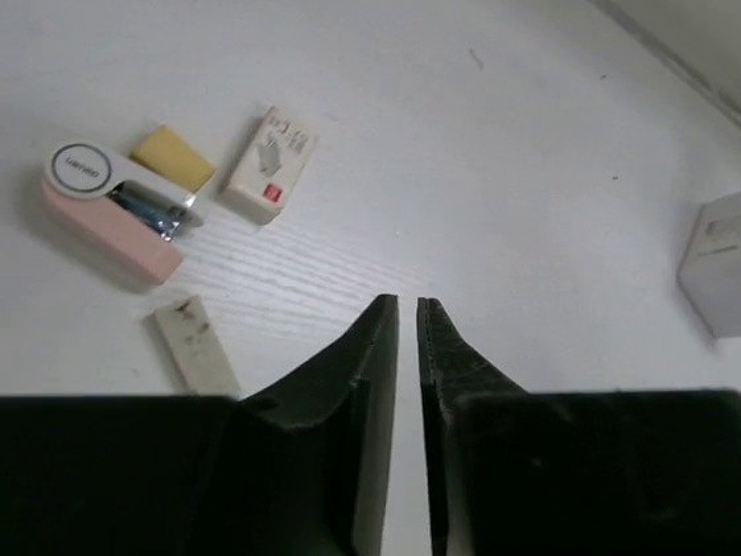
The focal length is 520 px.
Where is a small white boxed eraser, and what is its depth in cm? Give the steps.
Location: (262, 180)
Edge pixels: (244, 212), (297, 121)
Size in pixels = sqrt((297 - 244)**2 + (212 - 121)**2) = 105 px
True size ~ 5.9 cm
Distance from the camera = focal length * true size / size in pixels = 520 * 5.9 / 105 = 29.2 cm
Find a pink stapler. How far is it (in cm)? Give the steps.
Location: (115, 200)
Edge pixels: (97, 242), (139, 165)
Size in pixels = sqrt((139 - 97)**2 + (242 - 165)**2) = 88 px
True size ~ 3.7 cm
Distance from the camera = focal length * true size / size in pixels = 520 * 3.7 / 88 = 21.9 cm
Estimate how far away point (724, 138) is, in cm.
68.5
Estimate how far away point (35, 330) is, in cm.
21.0
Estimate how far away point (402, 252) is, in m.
0.328
